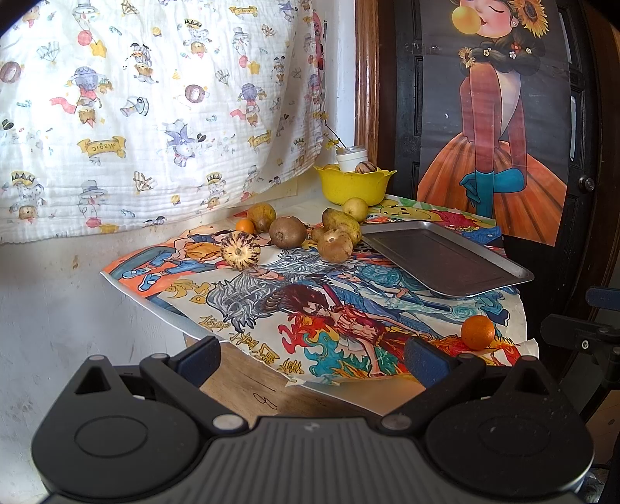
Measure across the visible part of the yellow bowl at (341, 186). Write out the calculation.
True size ≈ 16.7 cm
Edges: (321, 183), (386, 188)
Size in pixels = √((386 − 321)² + (188 − 183)²) = 65 px
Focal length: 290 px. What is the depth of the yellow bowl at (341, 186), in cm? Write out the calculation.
Distance = focal length × true size ÷ size in pixels = 290 × 16.7 ÷ 65 = 74.5 cm
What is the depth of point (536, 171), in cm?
75.1
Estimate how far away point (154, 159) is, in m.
0.34
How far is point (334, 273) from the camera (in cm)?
35.8
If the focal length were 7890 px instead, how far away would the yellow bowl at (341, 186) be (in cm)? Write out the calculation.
Distance = focal length × true size ÷ size in pixels = 7890 × 16.7 ÷ 65 = 2027.1 cm
